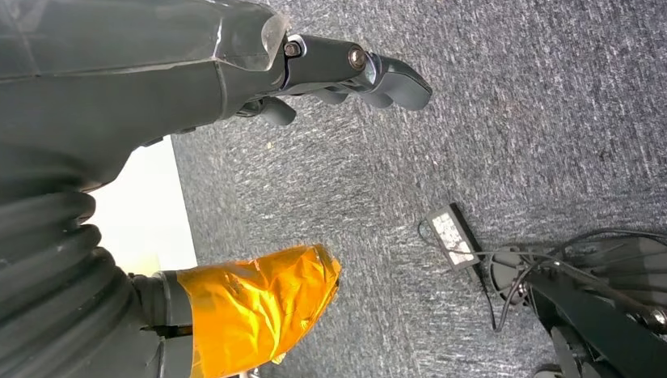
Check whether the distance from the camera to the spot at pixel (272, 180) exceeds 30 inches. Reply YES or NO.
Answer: YES
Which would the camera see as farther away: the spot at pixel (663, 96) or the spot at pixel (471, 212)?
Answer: the spot at pixel (471, 212)
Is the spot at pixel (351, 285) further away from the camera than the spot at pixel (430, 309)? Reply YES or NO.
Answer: YES
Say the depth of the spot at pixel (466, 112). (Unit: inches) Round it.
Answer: approximately 23 inches
